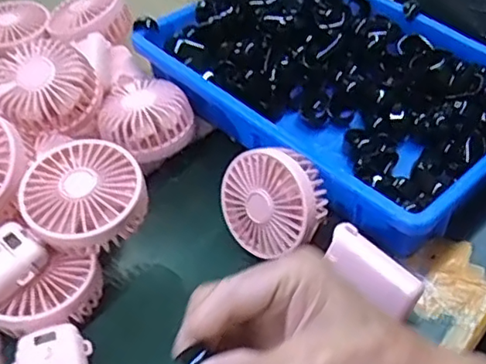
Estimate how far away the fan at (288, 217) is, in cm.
47.7
